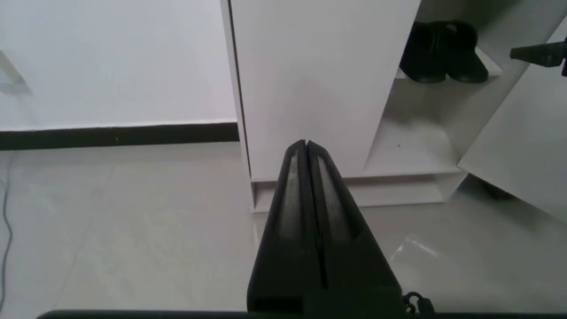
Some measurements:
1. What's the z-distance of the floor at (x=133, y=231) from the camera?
65.4 cm.
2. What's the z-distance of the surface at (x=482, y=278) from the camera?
60.3 cm.
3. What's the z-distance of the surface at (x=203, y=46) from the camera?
62.1 cm.
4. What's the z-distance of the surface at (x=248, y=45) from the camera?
37.1 cm.
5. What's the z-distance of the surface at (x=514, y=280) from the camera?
60.3 cm.
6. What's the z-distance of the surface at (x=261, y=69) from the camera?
39.8 cm.
